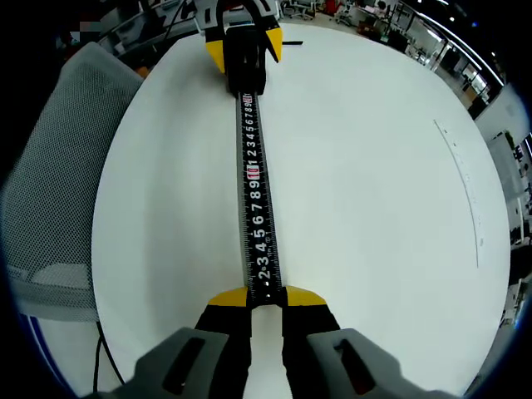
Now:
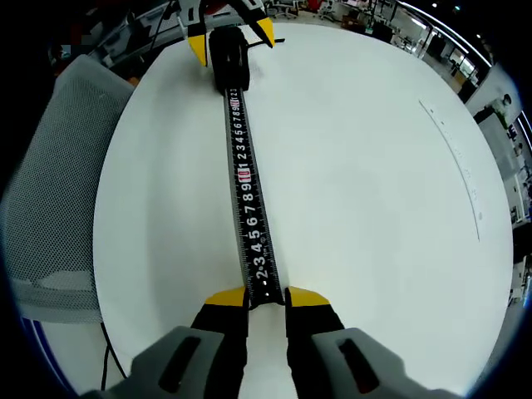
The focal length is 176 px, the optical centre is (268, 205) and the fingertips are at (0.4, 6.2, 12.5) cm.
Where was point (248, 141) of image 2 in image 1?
[258, 138]
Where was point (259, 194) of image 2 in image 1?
[267, 192]
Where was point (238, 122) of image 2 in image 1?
[250, 118]
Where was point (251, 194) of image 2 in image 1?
[259, 191]
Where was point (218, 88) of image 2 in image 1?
[230, 91]
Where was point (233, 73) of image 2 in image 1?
[248, 75]
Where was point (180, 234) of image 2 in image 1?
[182, 235]
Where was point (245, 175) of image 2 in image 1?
[254, 173]
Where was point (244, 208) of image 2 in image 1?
[251, 205]
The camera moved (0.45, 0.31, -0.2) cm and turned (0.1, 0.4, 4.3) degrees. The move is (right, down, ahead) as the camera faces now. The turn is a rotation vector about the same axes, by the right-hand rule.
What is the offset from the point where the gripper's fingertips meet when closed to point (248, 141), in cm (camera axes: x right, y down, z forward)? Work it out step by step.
In image 1: (258, 138)
Lens distortion: small
With the camera's turn undone = (258, 138) rotated by (-0.1, -0.4, -4.3) degrees = (252, 139)
Parallax in x = 252 - 248 = 4 px, too small to triangulate
Depth by eye ≈ 15.4 cm
Right of the camera ≈ -1.9 cm
Down from the camera ≈ -5.9 cm
From the fingertips = (right, down, depth) - fingertips = (-1.9, -5.9, 15.4) - (0.4, 6.2, 12.5) = (-2.3, -12.1, 2.9) cm
Between the fingers? no
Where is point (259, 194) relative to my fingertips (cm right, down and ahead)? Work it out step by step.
In image 1: (267, 192)
Lens distortion: small
With the camera's turn undone = (267, 192) rotated by (-0.1, -0.4, -4.3) degrees = (265, 192)
Parallax in x = 265 - 259 = 6 px, too small to triangulate
Depth by eye ≈ 13.7 cm
Right of the camera = (x - centre x) · depth / focal length = (259 - 268) · 13.7 / 176 = -0.7 cm
Down from the camera = (y - centre y) · depth / focal length = (194 - 205) · 13.7 / 176 = -0.9 cm
From the fingertips = (right, down, depth) - fingertips = (-0.7, -0.9, 13.7) - (0.4, 6.2, 12.5) = (-1.1, -7.1, 1.2) cm
Between the fingers? no
